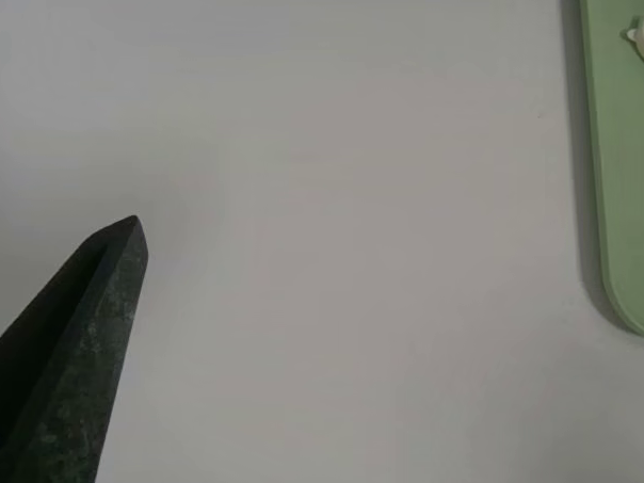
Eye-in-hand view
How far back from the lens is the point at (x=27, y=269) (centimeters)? Somewhere near 31 cm.
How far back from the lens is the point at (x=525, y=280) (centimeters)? Somewhere near 33 cm.
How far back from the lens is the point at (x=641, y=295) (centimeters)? Somewhere near 33 cm.
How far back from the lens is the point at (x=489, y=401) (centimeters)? Somewhere near 32 cm.
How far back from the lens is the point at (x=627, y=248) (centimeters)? Somewhere near 34 cm.
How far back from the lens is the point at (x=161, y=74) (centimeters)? Somewhere near 34 cm.
